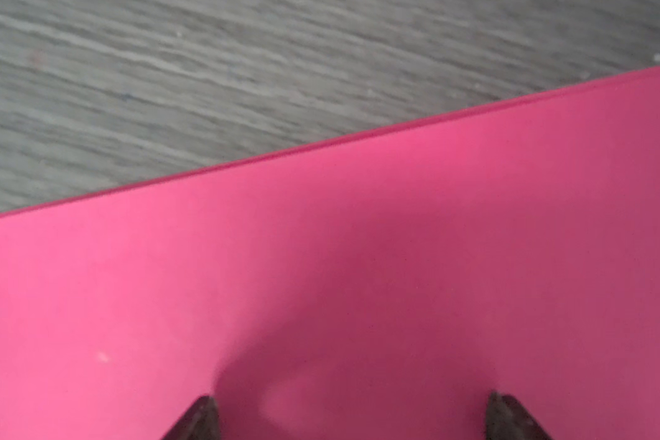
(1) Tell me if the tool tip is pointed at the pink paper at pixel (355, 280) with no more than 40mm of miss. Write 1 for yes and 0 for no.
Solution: 1
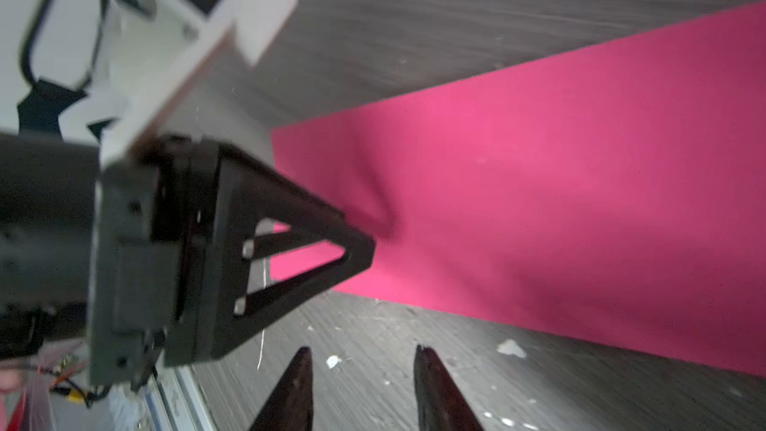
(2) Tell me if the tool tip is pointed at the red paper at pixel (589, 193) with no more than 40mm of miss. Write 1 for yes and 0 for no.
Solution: 0
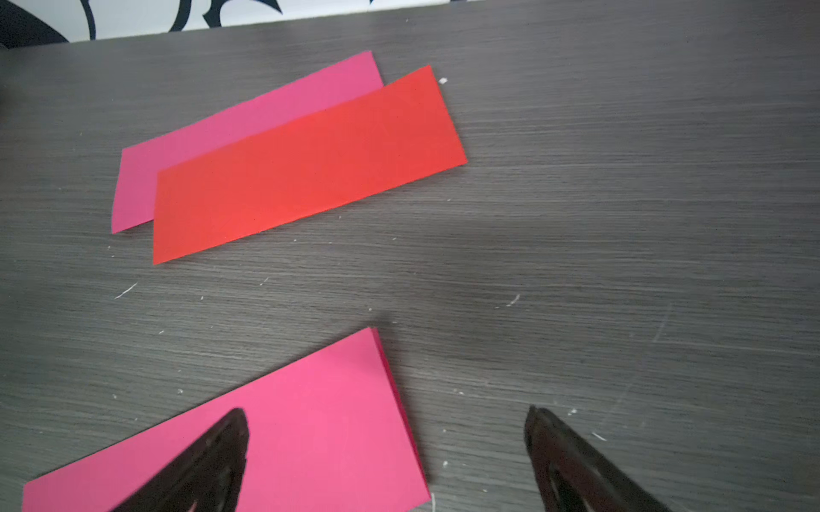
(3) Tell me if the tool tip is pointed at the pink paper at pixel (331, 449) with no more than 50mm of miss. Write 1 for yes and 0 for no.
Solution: 0
